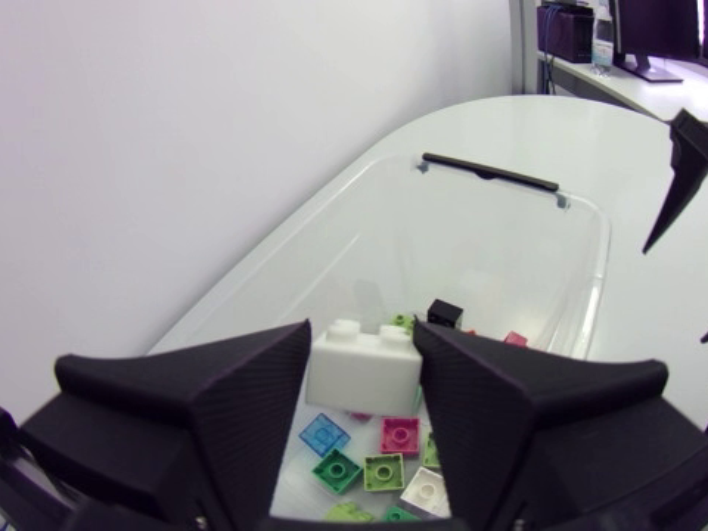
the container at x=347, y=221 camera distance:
24.8cm
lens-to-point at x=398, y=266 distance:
31.5cm
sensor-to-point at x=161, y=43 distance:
29.0cm
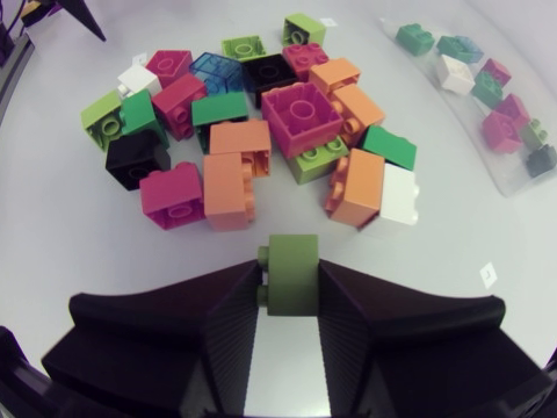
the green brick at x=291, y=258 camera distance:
9.6cm
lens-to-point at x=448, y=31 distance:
14.9cm
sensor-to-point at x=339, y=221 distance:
14.9cm
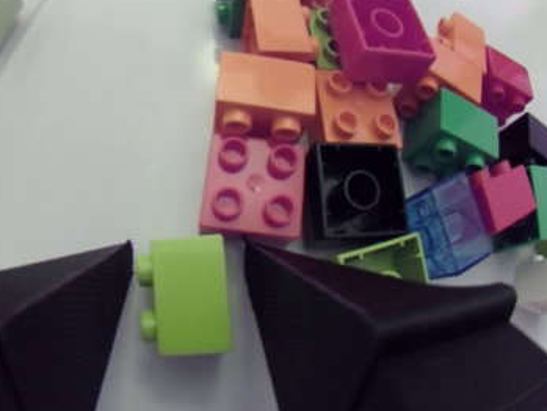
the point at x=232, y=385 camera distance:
11.3cm
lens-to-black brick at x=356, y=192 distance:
12.0cm
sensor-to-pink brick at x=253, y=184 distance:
11.0cm
